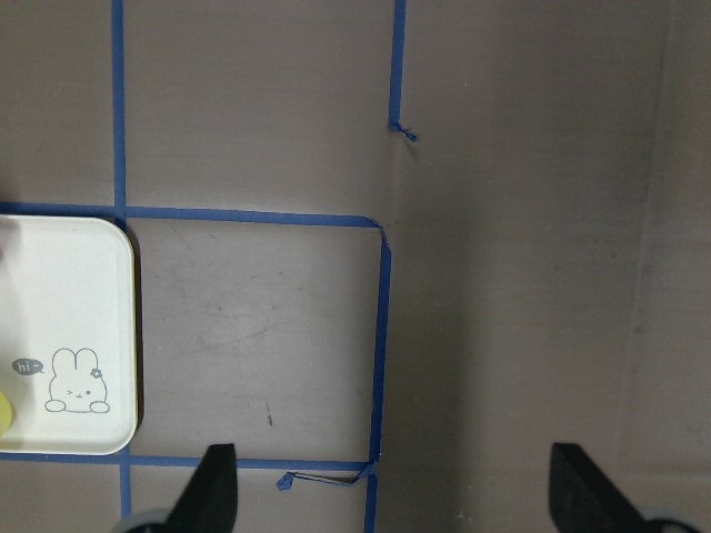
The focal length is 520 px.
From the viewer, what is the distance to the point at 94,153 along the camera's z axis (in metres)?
0.452

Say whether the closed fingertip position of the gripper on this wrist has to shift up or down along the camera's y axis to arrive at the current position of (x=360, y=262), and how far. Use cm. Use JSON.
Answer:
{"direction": "up", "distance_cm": 6.3}

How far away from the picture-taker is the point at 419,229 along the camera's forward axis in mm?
471

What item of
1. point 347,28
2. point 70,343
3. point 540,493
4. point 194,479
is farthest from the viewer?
point 540,493

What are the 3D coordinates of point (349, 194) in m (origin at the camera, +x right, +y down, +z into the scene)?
(-0.008, -0.067, 0.465)

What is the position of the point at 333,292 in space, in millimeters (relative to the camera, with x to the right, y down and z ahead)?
(-23, 22, 478)

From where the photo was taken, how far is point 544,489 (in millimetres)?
516

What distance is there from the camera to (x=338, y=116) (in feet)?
1.489

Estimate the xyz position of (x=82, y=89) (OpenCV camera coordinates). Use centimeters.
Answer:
(-23.8, -15.5, 44.4)

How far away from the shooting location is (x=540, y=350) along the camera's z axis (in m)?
0.493

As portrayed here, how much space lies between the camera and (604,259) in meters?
0.481

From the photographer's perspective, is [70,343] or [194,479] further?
[70,343]

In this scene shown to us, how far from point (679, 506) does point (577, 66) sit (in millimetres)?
450

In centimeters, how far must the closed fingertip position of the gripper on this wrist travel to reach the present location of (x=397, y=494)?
39.0

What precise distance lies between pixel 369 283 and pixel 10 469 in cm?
39.1

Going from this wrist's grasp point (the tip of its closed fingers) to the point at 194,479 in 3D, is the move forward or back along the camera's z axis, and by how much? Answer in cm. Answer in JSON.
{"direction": "back", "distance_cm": 3.7}

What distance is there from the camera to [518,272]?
481mm

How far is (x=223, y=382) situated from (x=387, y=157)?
0.259m

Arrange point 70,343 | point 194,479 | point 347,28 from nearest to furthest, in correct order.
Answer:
point 194,479 → point 347,28 → point 70,343

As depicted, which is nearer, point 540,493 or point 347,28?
point 347,28

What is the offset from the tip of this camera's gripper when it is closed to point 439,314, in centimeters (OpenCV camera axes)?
(6.4, -1.4, 32.4)

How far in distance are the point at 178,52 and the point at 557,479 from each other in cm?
44.0

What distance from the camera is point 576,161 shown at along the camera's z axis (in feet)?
1.530

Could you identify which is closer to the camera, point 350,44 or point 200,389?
point 350,44

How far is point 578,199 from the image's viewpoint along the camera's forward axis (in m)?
0.472

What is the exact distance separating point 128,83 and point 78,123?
5.6cm

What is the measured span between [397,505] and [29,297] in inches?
15.80
